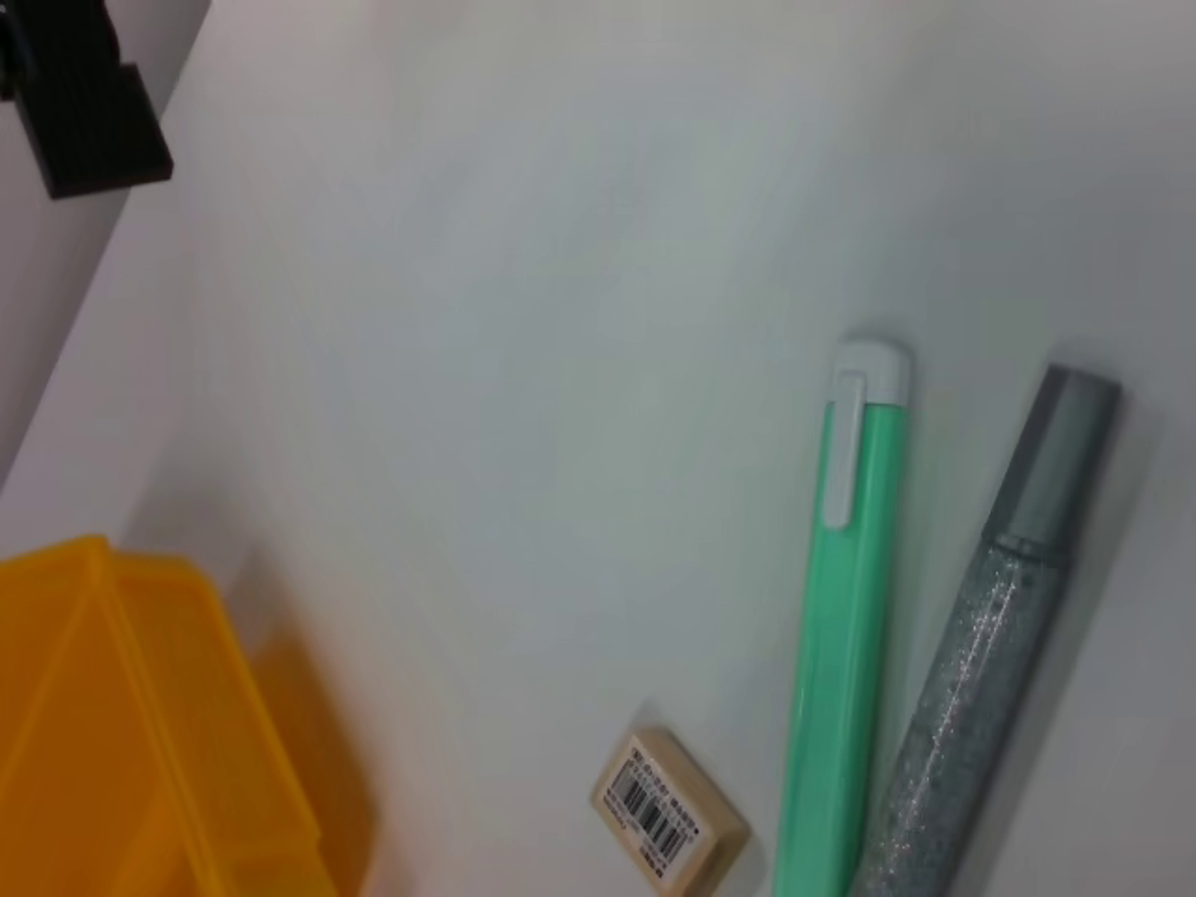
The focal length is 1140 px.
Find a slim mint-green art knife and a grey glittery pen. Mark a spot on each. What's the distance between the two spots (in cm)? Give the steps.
Slim mint-green art knife: pixel (825, 802), depth ~ 21.4 cm
Grey glittery pen: pixel (1015, 580), depth ~ 19.3 cm
Difference across the image ~ 5.2 cm
Depth difference = 21.4 - 19.3 = 2.1 cm
Straight-line distance = sqrt(difference across the image**2 + depth difference**2) = sqrt(5.2**2 + 2.1**2) = 5.6 cm
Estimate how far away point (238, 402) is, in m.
0.43
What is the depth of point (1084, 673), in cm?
19.5
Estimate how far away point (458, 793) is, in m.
0.31
